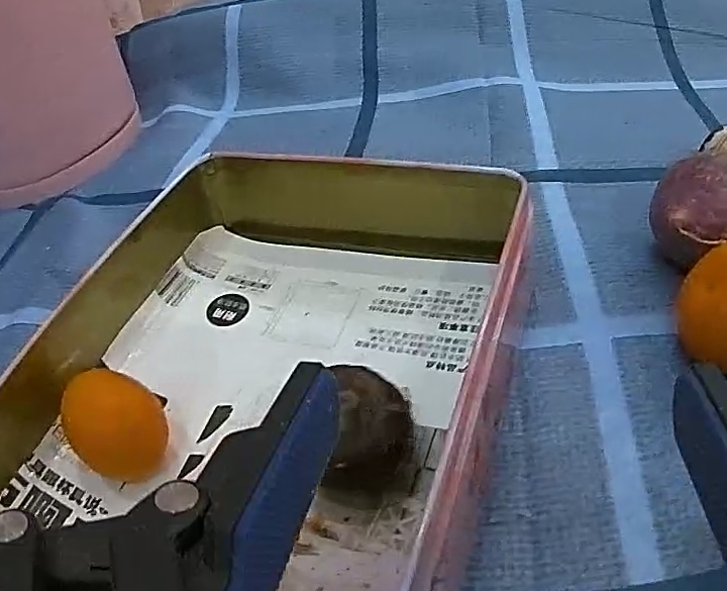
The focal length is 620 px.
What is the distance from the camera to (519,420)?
197 millimetres

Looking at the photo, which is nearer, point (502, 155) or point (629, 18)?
point (502, 155)

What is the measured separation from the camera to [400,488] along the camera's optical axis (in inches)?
7.32

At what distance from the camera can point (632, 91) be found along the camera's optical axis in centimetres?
34.7

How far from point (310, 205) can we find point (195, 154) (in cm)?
13.8

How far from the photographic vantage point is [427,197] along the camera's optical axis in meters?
0.242

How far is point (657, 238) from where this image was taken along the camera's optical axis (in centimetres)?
22.5

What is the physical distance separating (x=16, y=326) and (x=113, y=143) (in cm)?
16.5

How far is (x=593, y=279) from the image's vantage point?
0.234 metres

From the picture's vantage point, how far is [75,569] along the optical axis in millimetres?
79

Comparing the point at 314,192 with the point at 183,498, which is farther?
the point at 314,192

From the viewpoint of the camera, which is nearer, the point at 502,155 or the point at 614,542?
the point at 614,542

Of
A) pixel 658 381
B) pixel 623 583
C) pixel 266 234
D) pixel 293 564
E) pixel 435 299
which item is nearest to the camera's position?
pixel 623 583

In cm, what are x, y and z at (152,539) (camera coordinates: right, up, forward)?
(-3.0, -3.4, 7.8)

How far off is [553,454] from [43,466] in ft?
0.582

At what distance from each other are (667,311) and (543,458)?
3.12 inches

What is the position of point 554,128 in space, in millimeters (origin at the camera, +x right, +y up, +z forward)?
(104, 92, 322)

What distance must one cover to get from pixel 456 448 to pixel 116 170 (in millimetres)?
312

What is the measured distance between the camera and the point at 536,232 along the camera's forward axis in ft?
0.860

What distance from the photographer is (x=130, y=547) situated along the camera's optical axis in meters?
0.077

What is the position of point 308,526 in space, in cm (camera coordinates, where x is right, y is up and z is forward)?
(-1.9, -7.0, 18.1)

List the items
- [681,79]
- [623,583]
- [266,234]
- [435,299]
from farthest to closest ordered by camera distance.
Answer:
[681,79]
[266,234]
[435,299]
[623,583]

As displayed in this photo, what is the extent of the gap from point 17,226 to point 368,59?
0.261 meters
